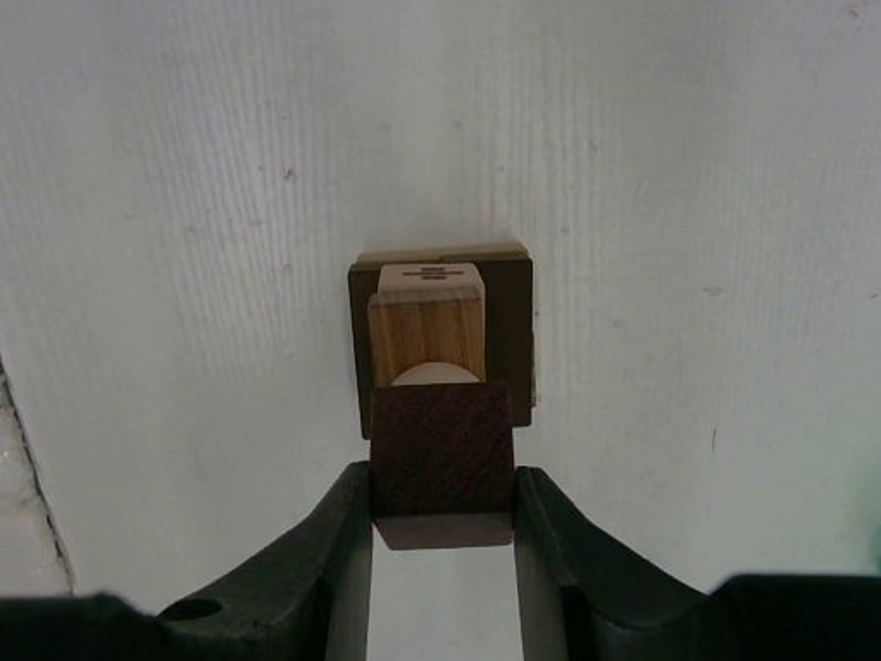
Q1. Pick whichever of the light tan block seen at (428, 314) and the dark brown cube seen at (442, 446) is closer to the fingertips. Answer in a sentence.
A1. The dark brown cube, it's closer.

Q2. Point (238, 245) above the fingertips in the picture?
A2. Yes.

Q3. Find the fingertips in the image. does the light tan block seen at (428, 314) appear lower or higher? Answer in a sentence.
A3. In the image, the light tan block seen at (428, 314) appears higher than the fingertips.

